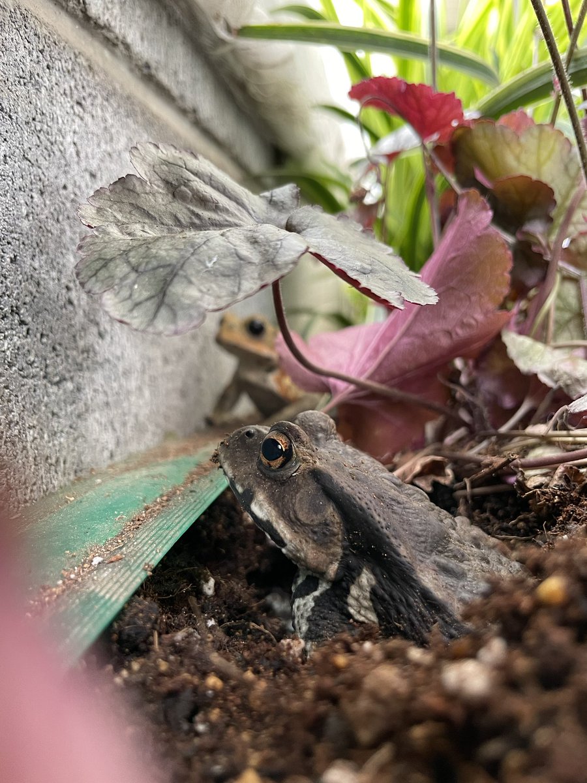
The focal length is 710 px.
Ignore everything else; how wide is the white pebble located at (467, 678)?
0.8 cm.
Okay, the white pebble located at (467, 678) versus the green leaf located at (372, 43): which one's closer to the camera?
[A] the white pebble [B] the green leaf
[A]
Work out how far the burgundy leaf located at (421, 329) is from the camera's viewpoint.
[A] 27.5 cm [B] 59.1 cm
[A]
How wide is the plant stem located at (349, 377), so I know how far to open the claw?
0.3 cm.
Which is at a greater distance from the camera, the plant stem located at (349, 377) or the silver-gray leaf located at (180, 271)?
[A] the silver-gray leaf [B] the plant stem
[B]
